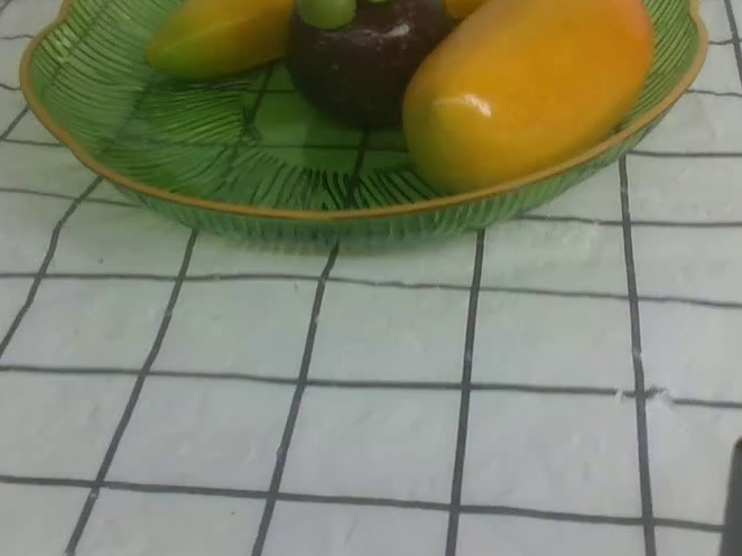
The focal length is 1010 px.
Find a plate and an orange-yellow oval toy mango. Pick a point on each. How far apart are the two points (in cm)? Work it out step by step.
Plate: at (218, 149), depth: about 38.7 cm
Orange-yellow oval toy mango: at (526, 85), depth: about 31.3 cm
Offset in the image plane: about 10.9 cm
Depth offset = 38.7 - 31.3 = 7.4 cm
Total distance = sqrt(offset in the image plane^2 + depth offset^2) = sqrt(10.9^2 + 7.4^2) = 13.2 cm
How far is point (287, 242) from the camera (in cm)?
33.3
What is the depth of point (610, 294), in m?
0.314
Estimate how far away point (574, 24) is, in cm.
33.1
